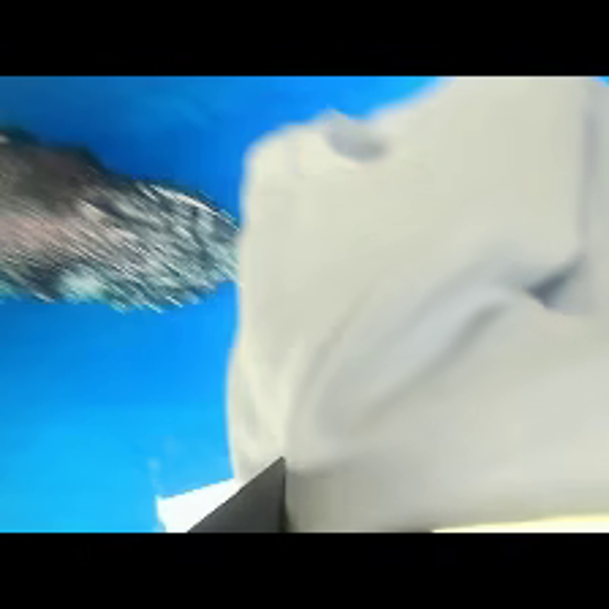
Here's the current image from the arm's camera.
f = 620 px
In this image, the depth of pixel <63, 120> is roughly 0.619 m.
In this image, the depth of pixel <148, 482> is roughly 0.593 m.
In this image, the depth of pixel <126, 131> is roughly 0.590 m.
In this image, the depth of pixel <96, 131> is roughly 0.602 m.
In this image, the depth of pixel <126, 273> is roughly 0.586 m.
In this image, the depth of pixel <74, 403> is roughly 0.629 m.
